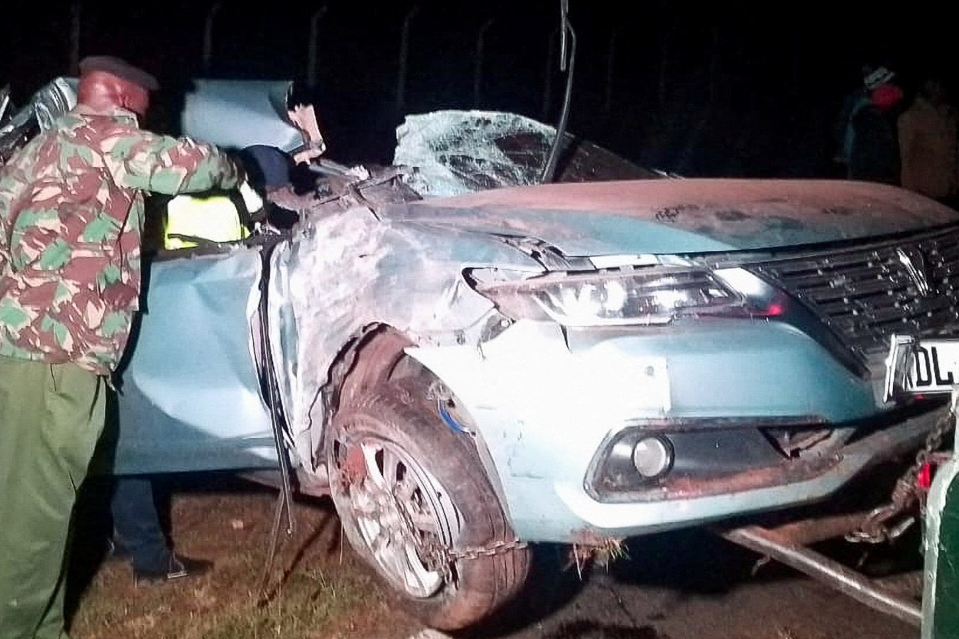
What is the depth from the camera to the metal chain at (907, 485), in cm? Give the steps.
Edges: (954, 413), (848, 541)
Real size across the view ≈ 40.6 cm
Size in the image = sqrt((954 - 848)^2 + (541 - 413)^2) = 166 px
Focal length ≈ 1110 px
Distance = focal length * real size / size in the image = 1110 * 40.6 / 166 = 271.5 cm
